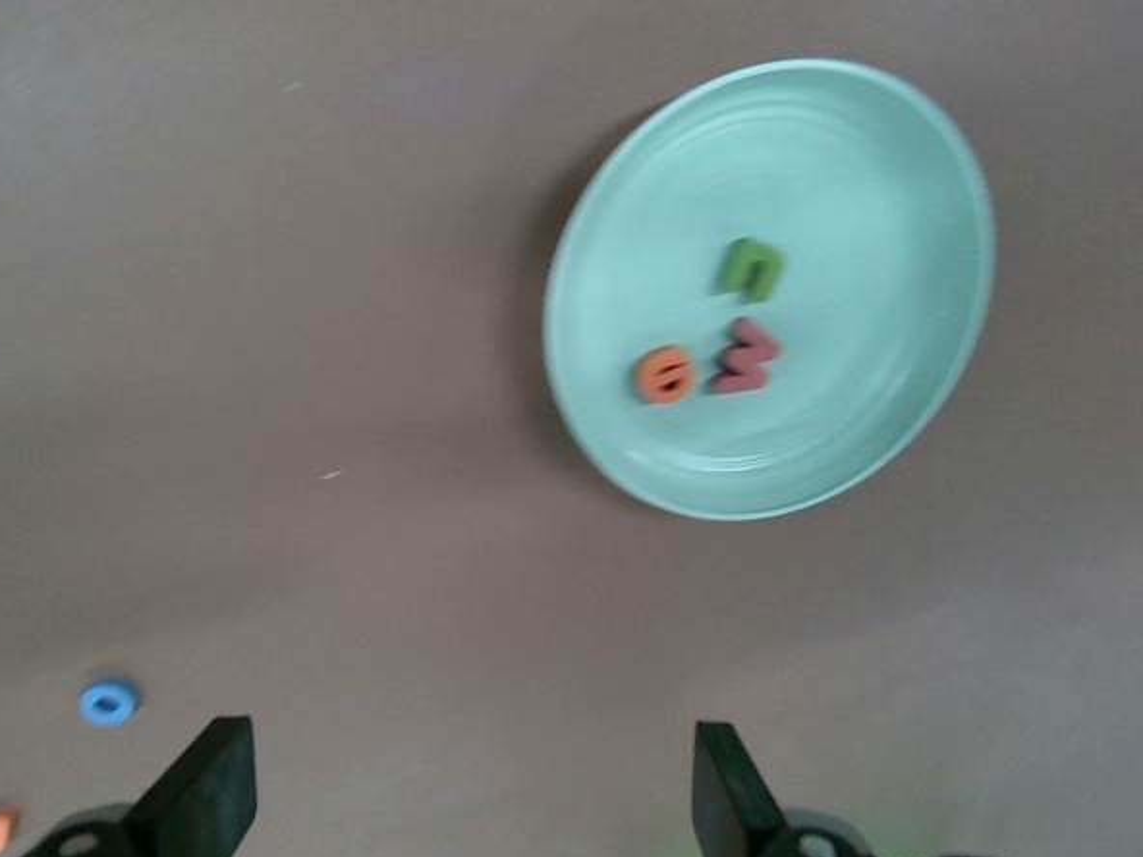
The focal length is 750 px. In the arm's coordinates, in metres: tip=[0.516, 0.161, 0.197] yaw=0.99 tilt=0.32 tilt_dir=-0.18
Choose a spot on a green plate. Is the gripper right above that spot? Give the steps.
Green plate: at (873, 215)
Going straight down, the gripper lands at: (445, 425)
Gap right in the image ~ 0.191 m
Gap up in the image ~ 0.090 m
Image right, in the arm's axes = (cos(yaw), sin(yaw)) = (cos(0.99), sin(0.99)) = (0.549, 0.836)
Image up, in the arm's axes = (-sin(yaw), cos(yaw)) = (-0.836, 0.549)
Move = gap right * image right + gap up * image up = 0.191 * (0.549, 0.836) + 0.090 * (-0.836, 0.549) = (0.030, 0.209) m
New position = tip + move = (0.516, 0.161) + (0.030, 0.209) = (0.546, 0.370) m
Distance to move = sqrt(0.030**2 + 0.209**2) = 0.211 m
Lined up (within 0.02 m)? 0.211 >= 0.02, so no
